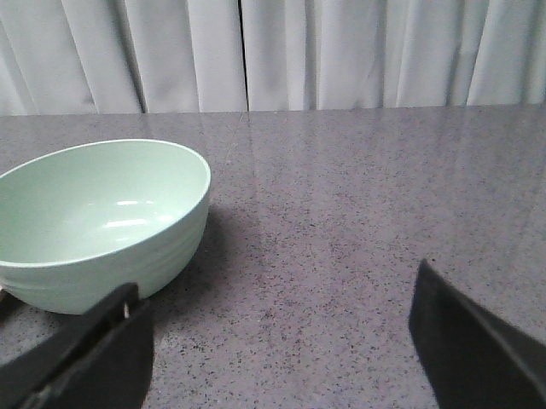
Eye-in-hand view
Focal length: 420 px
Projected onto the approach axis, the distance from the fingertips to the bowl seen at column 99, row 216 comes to 309 millimeters.
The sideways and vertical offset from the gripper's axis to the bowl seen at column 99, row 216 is 185 millimeters to the left and 107 millimeters down.
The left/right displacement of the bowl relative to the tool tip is 185 millimeters to the left.
